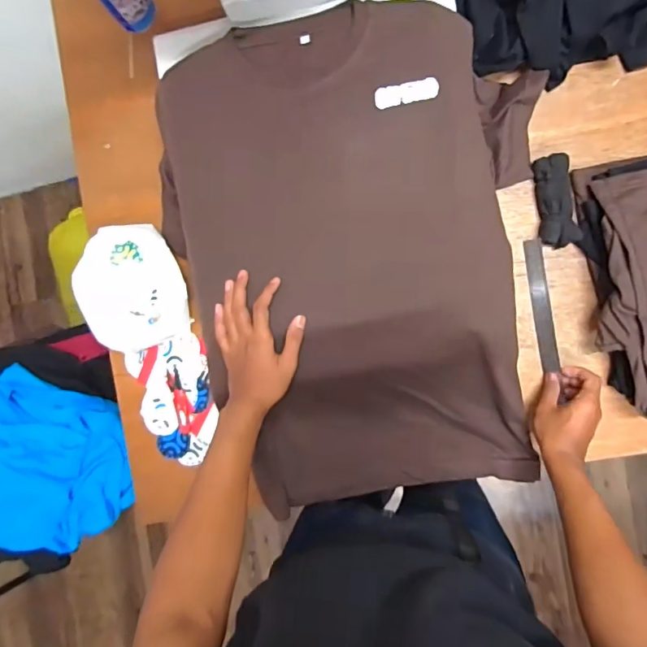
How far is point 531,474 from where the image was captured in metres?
0.657

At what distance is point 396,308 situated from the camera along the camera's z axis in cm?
67.7

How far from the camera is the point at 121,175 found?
2.489 feet

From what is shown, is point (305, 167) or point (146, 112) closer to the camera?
point (305, 167)

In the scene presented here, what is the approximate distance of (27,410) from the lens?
89.4 cm

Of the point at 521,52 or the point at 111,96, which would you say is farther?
the point at 111,96

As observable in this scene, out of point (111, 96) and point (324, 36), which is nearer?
point (324, 36)

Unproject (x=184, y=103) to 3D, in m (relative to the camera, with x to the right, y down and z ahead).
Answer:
(-0.190, -0.302, 0.637)

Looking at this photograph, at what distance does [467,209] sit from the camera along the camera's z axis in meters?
0.617

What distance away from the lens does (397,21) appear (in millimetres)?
592

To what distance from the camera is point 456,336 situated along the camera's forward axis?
25.70 inches

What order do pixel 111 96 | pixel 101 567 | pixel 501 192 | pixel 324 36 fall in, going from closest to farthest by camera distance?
1. pixel 324 36
2. pixel 501 192
3. pixel 111 96
4. pixel 101 567

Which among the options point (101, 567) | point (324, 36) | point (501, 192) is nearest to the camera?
point (324, 36)

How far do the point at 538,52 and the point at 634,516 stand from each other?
1.401 meters

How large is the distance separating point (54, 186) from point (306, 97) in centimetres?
143.5

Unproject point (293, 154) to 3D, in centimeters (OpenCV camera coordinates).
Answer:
(-4.1, -23.5, 64.4)

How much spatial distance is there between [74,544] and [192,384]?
20.72 inches

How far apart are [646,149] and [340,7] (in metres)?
0.467

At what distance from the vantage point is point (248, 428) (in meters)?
0.549

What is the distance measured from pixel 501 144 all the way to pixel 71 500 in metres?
0.983

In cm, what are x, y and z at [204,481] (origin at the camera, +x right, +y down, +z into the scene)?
(-12.8, 17.0, 50.0)

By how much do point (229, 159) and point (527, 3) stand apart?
443 mm

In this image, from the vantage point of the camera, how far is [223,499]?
1.609ft
